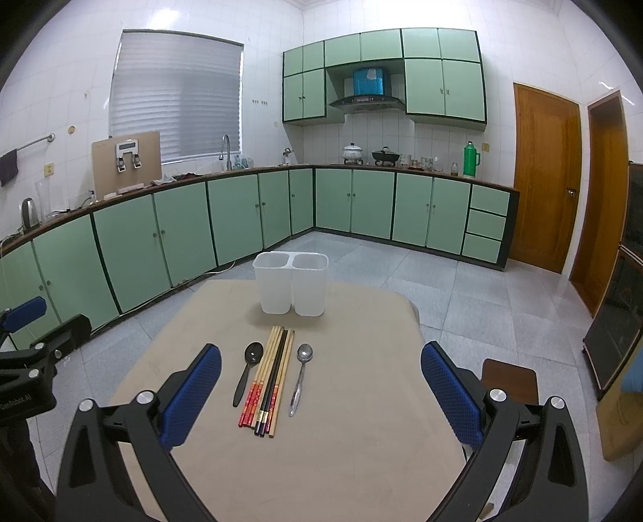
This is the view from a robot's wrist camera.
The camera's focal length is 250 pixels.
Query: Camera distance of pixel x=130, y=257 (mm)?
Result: The depth is 1175 mm.
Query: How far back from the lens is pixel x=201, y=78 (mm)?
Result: Its depth is about 1542 mm.
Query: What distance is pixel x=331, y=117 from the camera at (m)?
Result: Looks like 2.405 m.
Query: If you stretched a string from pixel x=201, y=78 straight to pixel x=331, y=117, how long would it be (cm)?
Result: It's about 150.4 cm.
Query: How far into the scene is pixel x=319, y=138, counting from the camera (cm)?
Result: Estimated at 288.0 cm.
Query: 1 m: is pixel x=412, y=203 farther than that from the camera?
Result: Yes
